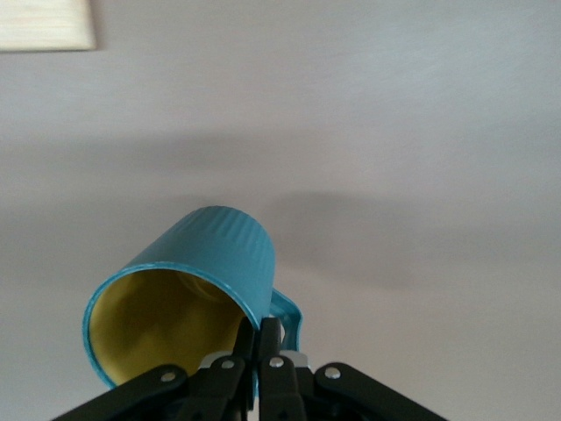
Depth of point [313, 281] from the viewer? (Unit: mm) Looks like 321 mm.
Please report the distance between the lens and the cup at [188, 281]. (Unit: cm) The depth is 22.9 cm.
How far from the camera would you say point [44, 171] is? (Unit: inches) Depth: 12.2 in.
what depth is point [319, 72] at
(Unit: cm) About 27.0 cm.
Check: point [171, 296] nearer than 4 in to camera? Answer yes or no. no
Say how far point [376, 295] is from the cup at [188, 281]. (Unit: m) Roughly 0.181 m.
